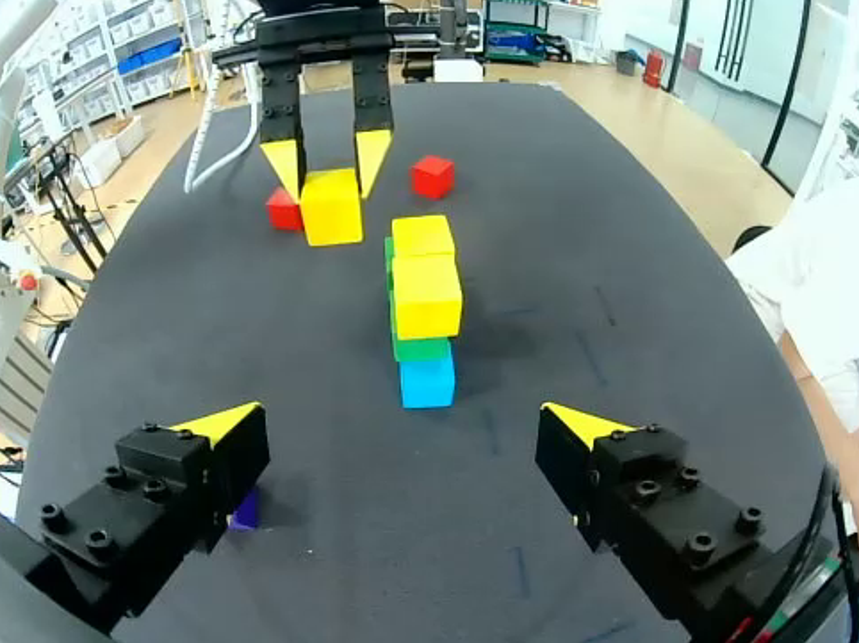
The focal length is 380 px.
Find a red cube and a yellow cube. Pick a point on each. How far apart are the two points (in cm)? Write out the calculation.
Red cube: pixel (433, 175), depth ~ 35.4 cm
Yellow cube: pixel (330, 200), depth ~ 19.0 cm
Difference in the image plane ~ 8.5 cm
Depth difference = 35.4 - 19.0 = 16.4 cm
Distance = sqrt(difference in the image plane**2 + depth difference**2) = sqrt(8.5**2 + 16.4**2) = 18.5 cm
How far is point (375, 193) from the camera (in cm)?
37.8
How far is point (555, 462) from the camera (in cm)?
8.8
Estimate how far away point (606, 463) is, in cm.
6.3
